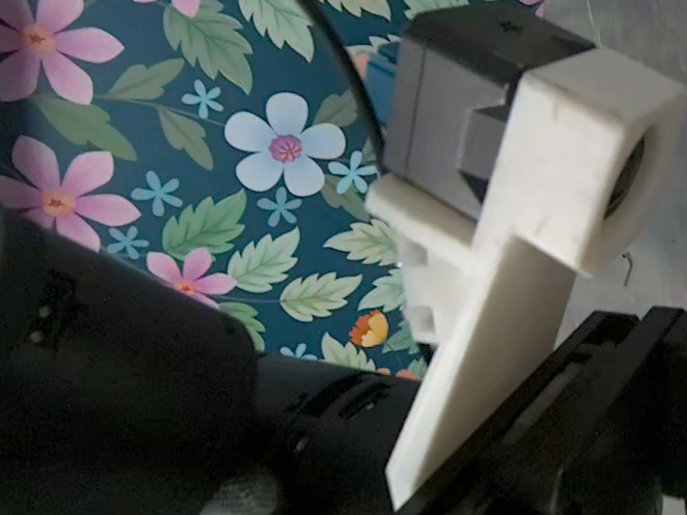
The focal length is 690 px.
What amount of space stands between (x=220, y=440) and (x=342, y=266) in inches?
21.80

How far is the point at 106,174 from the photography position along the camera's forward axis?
687 millimetres

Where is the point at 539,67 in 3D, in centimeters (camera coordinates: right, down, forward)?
(3.1, -2.9, 10.8)

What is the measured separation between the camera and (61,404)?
0.517 feet

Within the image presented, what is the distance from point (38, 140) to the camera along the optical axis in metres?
0.68

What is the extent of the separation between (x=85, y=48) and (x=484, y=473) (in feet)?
1.88

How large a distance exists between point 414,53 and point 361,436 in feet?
0.29

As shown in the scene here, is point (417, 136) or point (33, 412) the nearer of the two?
point (417, 136)

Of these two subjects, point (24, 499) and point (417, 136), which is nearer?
point (417, 136)

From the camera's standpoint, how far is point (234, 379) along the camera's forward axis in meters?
0.18

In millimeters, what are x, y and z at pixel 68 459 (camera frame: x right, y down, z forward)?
(-45, 33, 159)

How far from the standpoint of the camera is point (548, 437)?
0.14m

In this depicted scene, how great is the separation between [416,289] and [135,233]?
598mm

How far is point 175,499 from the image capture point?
174 millimetres

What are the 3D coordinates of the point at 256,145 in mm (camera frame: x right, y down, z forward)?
(-67, -93, 667)

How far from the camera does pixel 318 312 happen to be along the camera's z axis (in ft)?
2.48

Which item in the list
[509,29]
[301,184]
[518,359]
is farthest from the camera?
[301,184]

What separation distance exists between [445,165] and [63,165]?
0.61m

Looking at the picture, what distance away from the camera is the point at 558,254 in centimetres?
10.9

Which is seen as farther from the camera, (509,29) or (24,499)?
(24,499)

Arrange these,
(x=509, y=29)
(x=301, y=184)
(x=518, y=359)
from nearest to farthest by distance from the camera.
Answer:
(x=509, y=29), (x=518, y=359), (x=301, y=184)

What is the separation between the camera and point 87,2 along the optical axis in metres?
0.62

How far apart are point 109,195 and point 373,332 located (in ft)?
0.85
